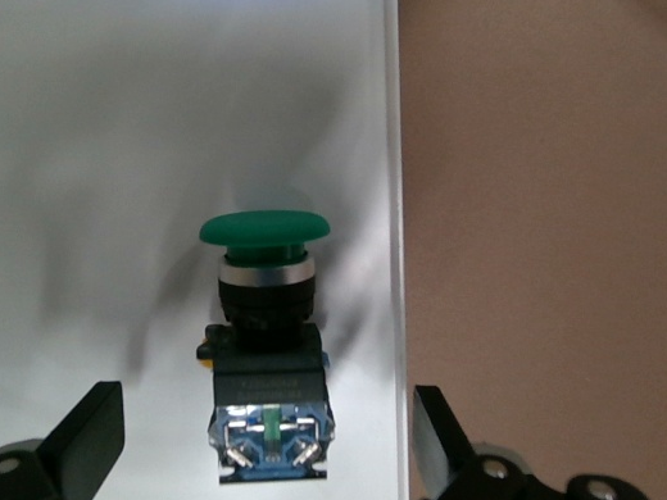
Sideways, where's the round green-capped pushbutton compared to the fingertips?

0.003 m left

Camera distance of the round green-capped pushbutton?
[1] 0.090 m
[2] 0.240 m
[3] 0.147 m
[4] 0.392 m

3

